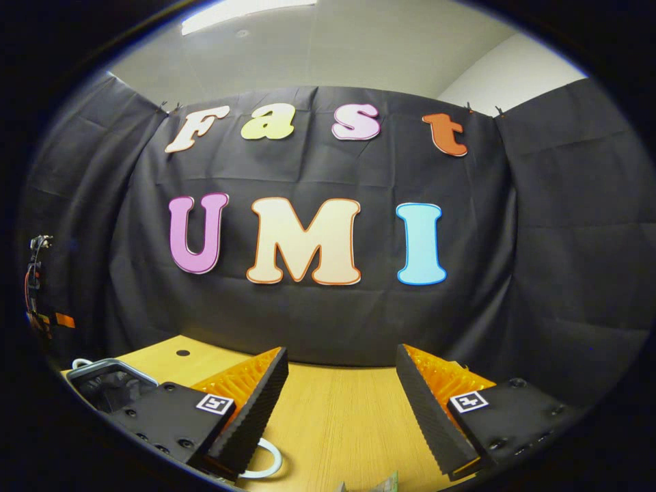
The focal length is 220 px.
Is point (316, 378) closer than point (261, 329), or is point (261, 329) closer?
point (316, 378)

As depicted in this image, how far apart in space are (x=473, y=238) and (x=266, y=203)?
731mm

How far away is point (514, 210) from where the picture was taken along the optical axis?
65.9 cm

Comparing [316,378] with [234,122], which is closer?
[316,378]

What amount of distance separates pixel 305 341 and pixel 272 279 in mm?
253

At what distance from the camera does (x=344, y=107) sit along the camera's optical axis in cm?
74.7

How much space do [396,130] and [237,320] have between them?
98.8 centimetres

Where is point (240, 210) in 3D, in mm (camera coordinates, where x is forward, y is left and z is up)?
(669, 289, 131)

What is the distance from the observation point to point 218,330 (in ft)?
2.106

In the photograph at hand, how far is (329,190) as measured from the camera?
0.694 m

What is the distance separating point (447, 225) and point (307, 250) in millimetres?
486

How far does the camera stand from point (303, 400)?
44.4cm

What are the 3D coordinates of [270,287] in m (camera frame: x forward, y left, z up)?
(0.659, 0.183, -0.146)

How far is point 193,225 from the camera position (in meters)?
0.664

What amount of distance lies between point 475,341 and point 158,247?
4.302ft

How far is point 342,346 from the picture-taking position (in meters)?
0.643

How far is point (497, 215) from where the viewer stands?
665 mm

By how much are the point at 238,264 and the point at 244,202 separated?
229 mm

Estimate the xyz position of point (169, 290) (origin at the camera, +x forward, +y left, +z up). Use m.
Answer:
(0.648, 0.603, -0.181)

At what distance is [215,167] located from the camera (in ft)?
2.279

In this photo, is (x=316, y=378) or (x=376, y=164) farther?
(x=376, y=164)
